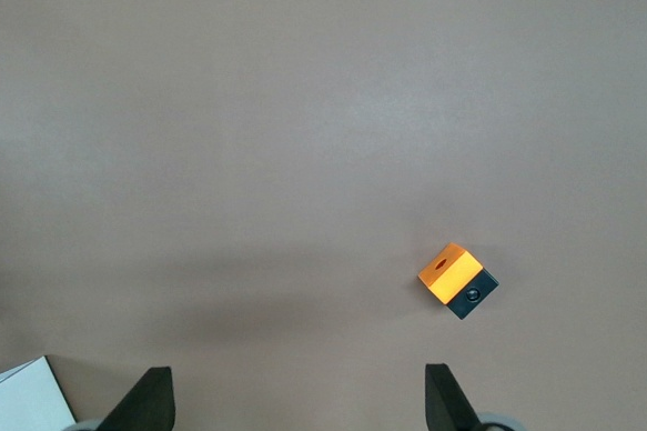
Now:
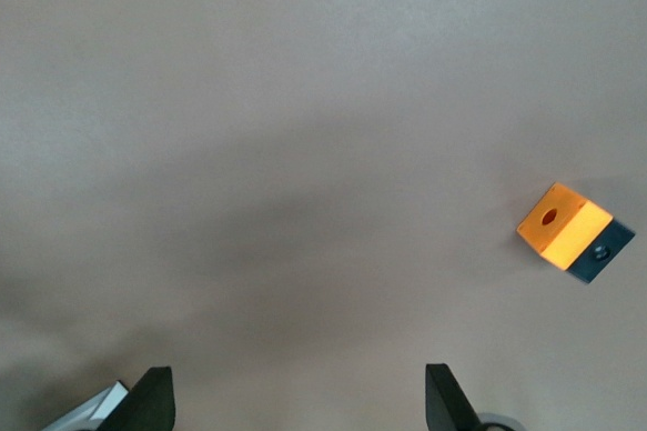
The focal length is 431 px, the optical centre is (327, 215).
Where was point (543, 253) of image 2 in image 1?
[430, 288]
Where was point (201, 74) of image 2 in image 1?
[199, 104]
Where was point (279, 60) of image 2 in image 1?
[260, 107]
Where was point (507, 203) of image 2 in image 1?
[413, 252]
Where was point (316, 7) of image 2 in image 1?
[296, 77]
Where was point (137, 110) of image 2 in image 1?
[141, 119]
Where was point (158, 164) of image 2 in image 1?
[145, 165]
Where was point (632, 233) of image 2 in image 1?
[496, 283]
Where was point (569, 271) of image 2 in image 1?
[449, 306]
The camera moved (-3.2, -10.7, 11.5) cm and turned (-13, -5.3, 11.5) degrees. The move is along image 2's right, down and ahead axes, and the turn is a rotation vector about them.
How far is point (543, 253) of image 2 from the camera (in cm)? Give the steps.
Same point in image 1: (430, 288)
Lens distortion: small
Corrected for the turn = (430, 288) rotated by (13, 5.3, -11.5) degrees = (475, 164)
Shift in y = 164 - 253 = -89 px
Pixels from centre = 164 - 215 = -51 px
Depth = (focal length * move down - pixels from centre * move ahead) / shift = (431 * (-10.7) - (-51) * 11.5) / (-89) = (-4611.7 - (-586.5)) / (-89) = -4025.2 / (-89) = 45.2 cm
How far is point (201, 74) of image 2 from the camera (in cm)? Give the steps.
Same point in image 1: (199, 104)
Lens distortion: small
Corrected for the turn = (199, 104) rotated by (13, 5.3, -11.5) degrees = (202, 23)
Shift in y = 23 - 74 = -51 px
Pixels from centre = 23 - 215 = -192 px
Depth = (focal length * move down - pixels from centre * move ahead) / shift = (431 * (-10.7) - (-192) * 11.5) / (-51) = (-4611.7 - (-2208)) / (-51) = -2403.7 / (-51) = 47.1 cm
